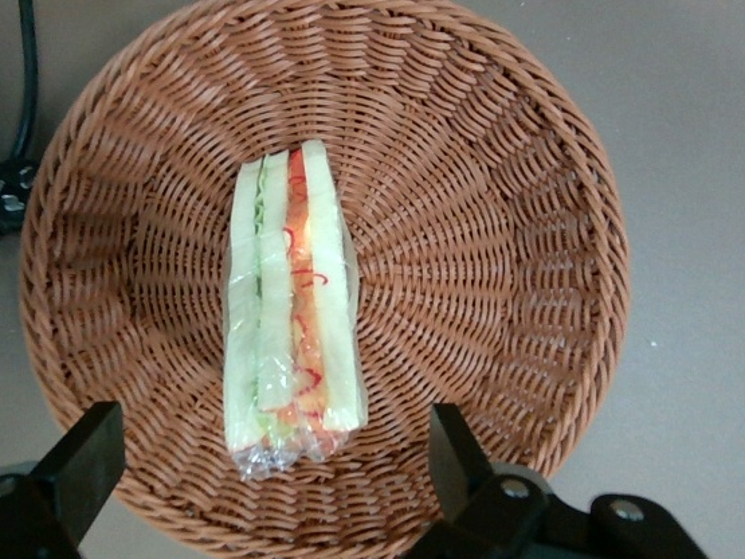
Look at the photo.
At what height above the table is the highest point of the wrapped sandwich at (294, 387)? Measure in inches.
about 5.0 inches
